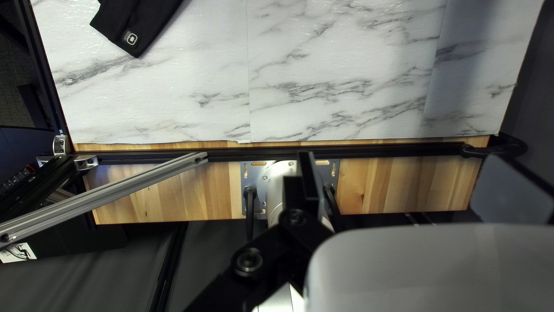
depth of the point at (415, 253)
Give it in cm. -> Its depth is about 7.3 cm.
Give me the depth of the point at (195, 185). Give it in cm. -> I'd say 57.8 cm.
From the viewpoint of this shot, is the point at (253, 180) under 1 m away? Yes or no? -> Yes
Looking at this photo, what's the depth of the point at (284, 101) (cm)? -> Somewhere near 51.4 cm.
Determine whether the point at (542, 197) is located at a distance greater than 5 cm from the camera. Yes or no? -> Yes
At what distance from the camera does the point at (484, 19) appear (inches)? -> Estimated at 18.8 in.
